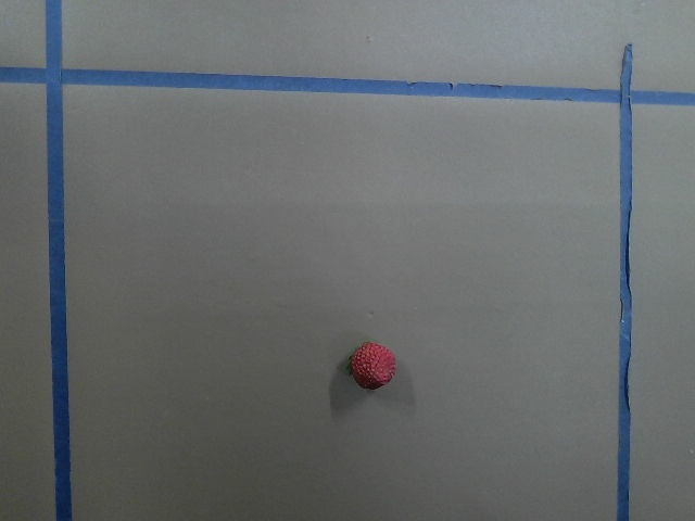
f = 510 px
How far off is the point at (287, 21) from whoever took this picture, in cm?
Its depth is about 34.2 cm.
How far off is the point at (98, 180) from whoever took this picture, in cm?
Its depth is about 32.8 cm.
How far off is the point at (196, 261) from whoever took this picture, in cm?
Its depth is about 33.7 cm.
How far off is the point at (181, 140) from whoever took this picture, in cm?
Its depth is about 33.4 cm.
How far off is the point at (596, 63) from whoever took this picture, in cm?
Its depth is about 37.2 cm.
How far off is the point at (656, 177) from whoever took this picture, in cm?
Its depth is about 38.0 cm.
